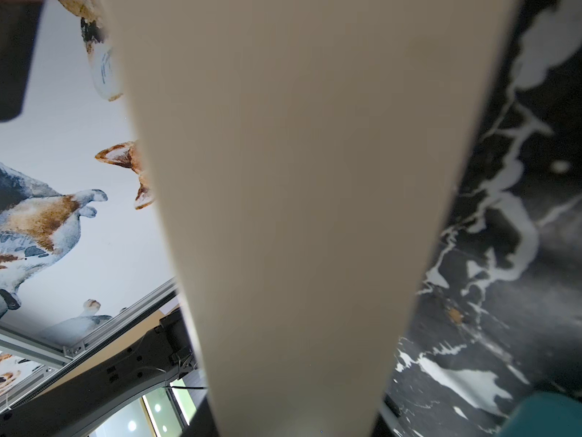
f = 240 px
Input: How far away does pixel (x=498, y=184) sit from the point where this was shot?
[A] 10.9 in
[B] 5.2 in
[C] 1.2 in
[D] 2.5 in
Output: D
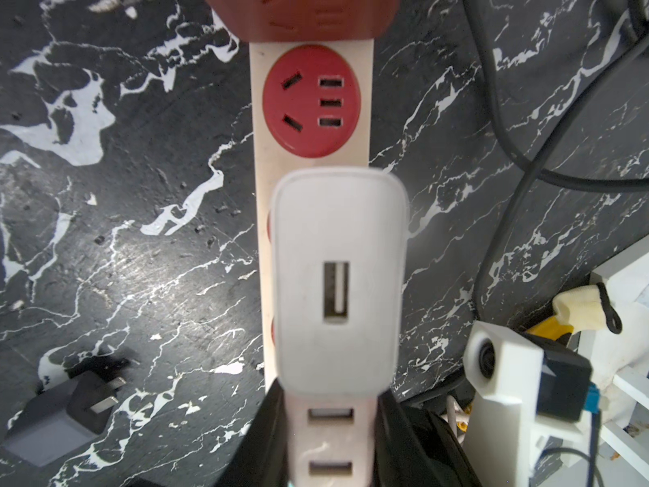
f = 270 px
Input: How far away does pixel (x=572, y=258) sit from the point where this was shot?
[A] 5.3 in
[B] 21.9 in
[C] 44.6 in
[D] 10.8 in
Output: D
